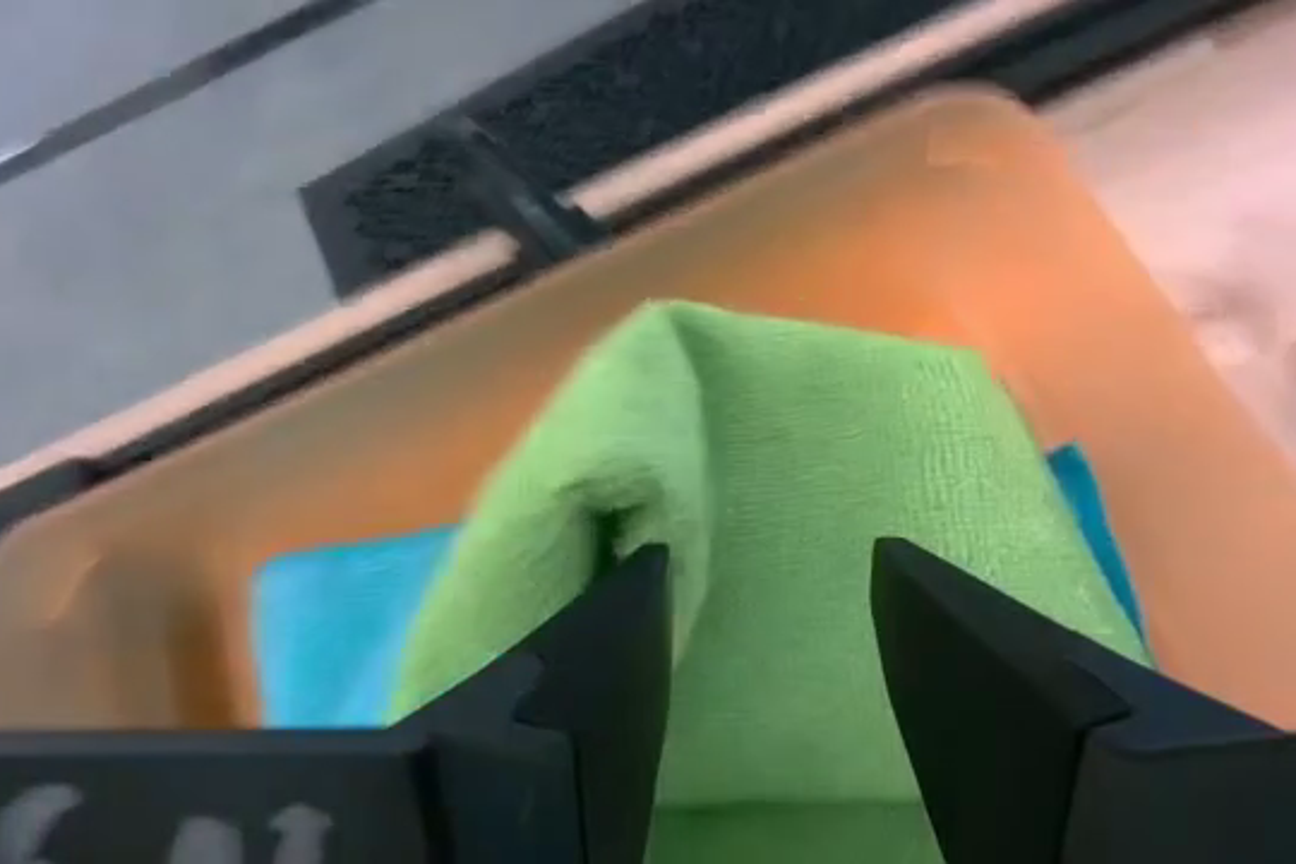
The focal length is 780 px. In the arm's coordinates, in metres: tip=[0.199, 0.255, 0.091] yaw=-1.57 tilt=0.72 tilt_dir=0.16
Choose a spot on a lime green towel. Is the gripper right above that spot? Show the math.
Lime green towel: at (788, 457)
Spot straight below the gripper: (782, 619)
Error right in the picture ≈ 0.003 m
Error up in the picture ≈ 0.031 m
Picture right, in the arm's axes = (cos(yaw), sin(yaw)) = (cos(-1.57), sin(-1.57)) = (0.001, -1.000)
Picture up, in the arm's axes = (-sin(yaw), cos(yaw)) = (1.000, 0.001)
Move = error right * picture right + error up * picture up = 0.003 * (0.001, -1.000) + 0.031 * (1.000, 0.001) = (0.031, -0.003) m
Goal = tip + move = (0.199, 0.255) + (0.031, -0.003) = (0.230, 0.252) m
Distance to move = sqrt(0.031^2 + (-0.003)^2) = 0.031 m
Lined up (within 0.02 m)? 0.031 >= 0.02, so no
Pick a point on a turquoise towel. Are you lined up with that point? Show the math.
Turquoise towel: at (344, 627)
Spot straight below the gripper: (782, 619)
Error right in the picture ≈ -0.108 m
Error up in the picture ≈ 0.004 m
Picture right, in the arm's axes = (cos(yaw), sin(yaw)) = (cos(-1.57), sin(-1.57)) = (0.001, -1.000)
Picture up, in the arm's axes = (-sin(yaw), cos(yaw)) = (1.000, 0.001)
Move = error right * picture right + error up * picture up = -0.108 * (0.001, -1.000) + 0.004 * (1.000, 0.001) = (0.004, 0.108) m
Goal = tip + move = (0.199, 0.255) + (0.004, 0.108) = (0.203, 0.363) m
Distance to move = sqrt(0.004^2 + 0.108^2) = 0.108 m
Lined up (within 0.02 m)? 0.108 >= 0.02, so no
